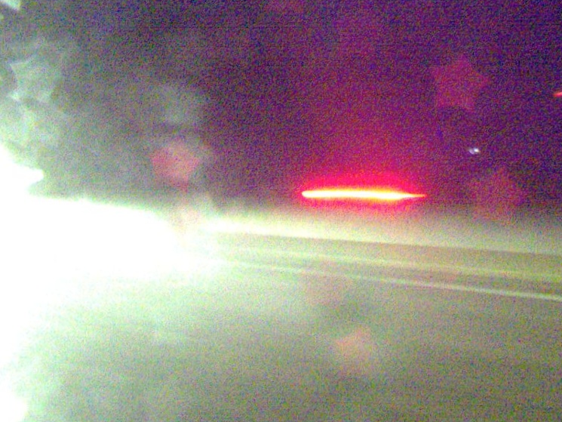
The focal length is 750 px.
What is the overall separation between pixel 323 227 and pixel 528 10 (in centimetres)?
3755

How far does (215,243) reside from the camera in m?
13.1

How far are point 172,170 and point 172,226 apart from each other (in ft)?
155

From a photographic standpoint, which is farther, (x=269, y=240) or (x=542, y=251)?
(x=269, y=240)

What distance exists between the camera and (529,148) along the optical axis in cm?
4599

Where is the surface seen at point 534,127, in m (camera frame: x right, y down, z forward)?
(14.98, -4.84, 45.61)

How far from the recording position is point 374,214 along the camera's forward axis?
37.3 ft

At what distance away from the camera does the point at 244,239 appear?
12.8 m

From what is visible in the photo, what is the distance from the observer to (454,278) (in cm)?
1037

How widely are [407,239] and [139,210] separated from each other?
577cm

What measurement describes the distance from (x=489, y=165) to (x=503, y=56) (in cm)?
595

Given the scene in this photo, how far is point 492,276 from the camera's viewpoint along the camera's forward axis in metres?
10.1

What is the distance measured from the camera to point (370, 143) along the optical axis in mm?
46990

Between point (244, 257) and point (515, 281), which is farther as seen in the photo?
point (244, 257)

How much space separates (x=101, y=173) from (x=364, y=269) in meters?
54.9

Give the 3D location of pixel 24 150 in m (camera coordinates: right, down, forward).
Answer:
(-23.63, -5.37, 67.50)

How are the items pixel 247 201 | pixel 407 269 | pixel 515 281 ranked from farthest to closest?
pixel 247 201 → pixel 407 269 → pixel 515 281

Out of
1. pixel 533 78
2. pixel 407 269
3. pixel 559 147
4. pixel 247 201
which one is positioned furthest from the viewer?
pixel 533 78

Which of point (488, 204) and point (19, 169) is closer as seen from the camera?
point (488, 204)

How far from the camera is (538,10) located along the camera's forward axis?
44240 millimetres

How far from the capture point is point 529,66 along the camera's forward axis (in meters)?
45.3

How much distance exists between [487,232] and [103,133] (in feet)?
202

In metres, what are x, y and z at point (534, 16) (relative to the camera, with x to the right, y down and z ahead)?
(14.80, -11.17, 44.54)
